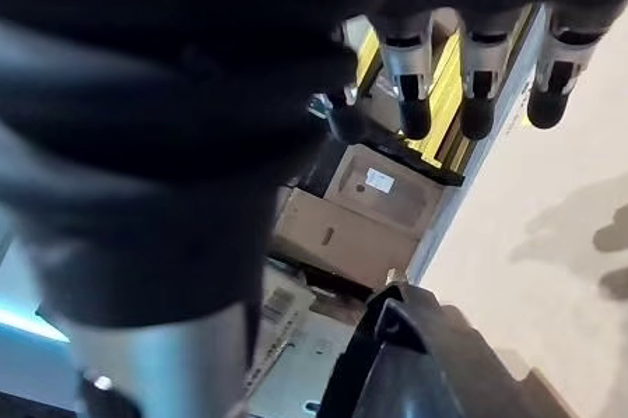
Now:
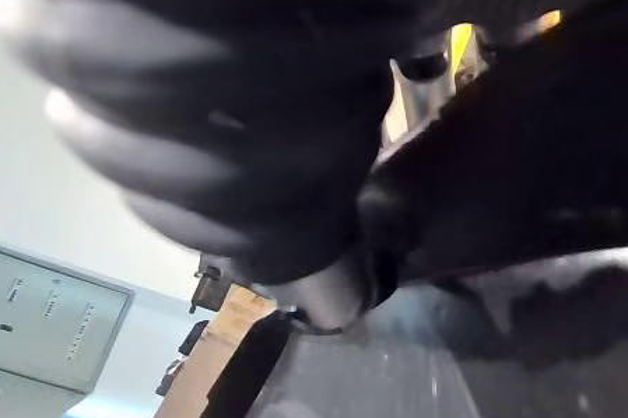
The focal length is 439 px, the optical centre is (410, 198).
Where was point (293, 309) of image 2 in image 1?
on the gripper
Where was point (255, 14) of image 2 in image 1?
on the gripper
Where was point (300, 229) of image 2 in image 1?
on the gripper
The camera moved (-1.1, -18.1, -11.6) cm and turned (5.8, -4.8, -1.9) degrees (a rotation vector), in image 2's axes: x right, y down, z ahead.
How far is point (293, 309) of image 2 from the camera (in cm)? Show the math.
In image 1: it moves with the camera, so can't triangulate
Depth by eye ≈ 8.4 cm
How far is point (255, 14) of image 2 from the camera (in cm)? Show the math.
In image 1: it moves with the camera, so can't triangulate
Depth by eye ≈ 4.7 cm
